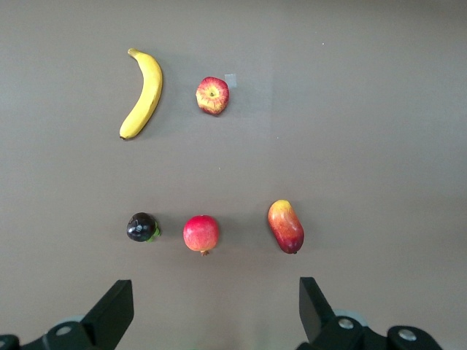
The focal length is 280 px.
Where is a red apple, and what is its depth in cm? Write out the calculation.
Location: (213, 94)
Edge pixels: (205, 110), (220, 79)
Size in the image = √((220 − 205)² + (110 − 79)²) = 34 px
Actual size ≈ 6.9 cm
Depth = focal length × actual size ÷ size in the image = 280 × 6.9 ÷ 34 = 56.8 cm
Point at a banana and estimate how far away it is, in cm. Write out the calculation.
Location: (141, 112)
Edge pixels: (138, 133), (146, 54)
Size in the image = √((146 − 138)² + (133 − 54)²) = 79 px
Actual size ≈ 16.5 cm
Depth = focal length × actual size ÷ size in the image = 280 × 16.5 ÷ 79 = 58.5 cm
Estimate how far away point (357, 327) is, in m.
0.10
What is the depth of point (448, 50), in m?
0.61
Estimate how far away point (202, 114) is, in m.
0.62
